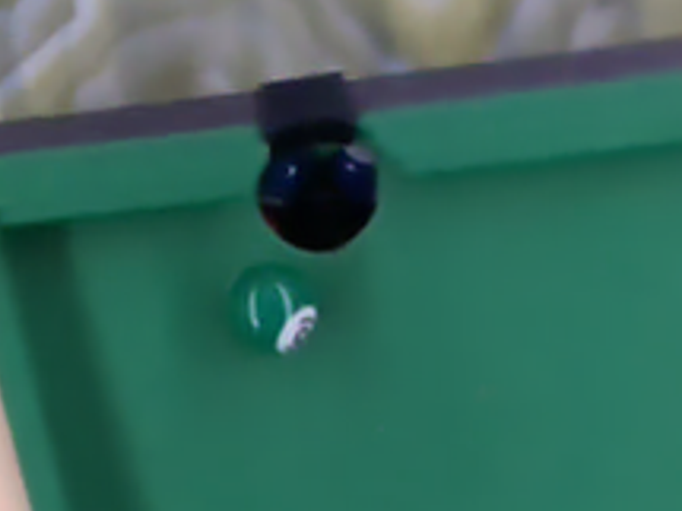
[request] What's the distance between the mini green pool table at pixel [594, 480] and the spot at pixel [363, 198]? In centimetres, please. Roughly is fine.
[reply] 10 centimetres.
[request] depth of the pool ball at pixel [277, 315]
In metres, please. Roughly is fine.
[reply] 0.39 metres.
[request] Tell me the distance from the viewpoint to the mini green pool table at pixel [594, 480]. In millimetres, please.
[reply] 408 millimetres.
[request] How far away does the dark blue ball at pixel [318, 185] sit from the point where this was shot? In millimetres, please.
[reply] 402 millimetres.
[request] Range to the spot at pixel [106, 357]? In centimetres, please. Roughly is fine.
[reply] 40 centimetres.
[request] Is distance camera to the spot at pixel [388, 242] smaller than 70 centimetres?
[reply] Yes.
